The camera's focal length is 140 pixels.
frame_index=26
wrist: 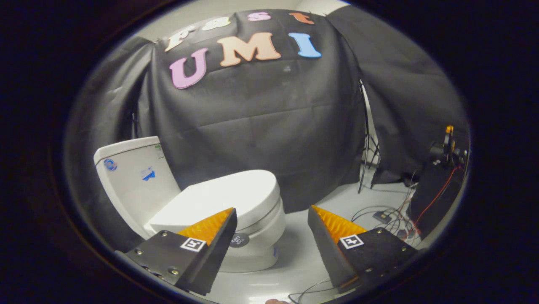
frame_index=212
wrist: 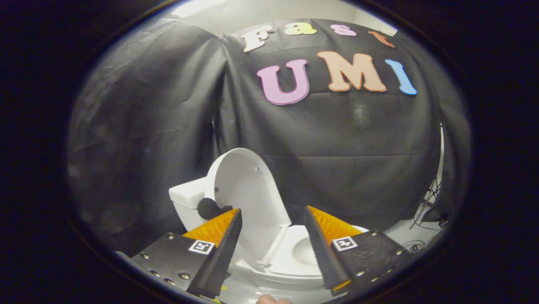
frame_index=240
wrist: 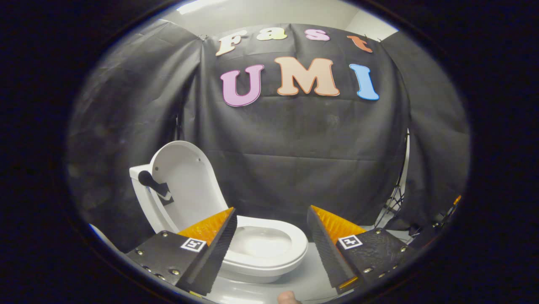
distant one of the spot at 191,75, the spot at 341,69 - the spot at 191,75
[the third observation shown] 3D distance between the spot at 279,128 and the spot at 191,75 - 0.842 metres
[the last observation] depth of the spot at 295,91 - 0.697 metres
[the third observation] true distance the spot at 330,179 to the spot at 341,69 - 0.789 metres
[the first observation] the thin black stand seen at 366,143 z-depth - 0.841 metres
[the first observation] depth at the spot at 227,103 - 0.701 metres
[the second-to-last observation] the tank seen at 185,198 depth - 0.234 metres
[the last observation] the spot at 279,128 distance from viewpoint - 0.768 metres
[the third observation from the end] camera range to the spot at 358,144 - 0.818 metres
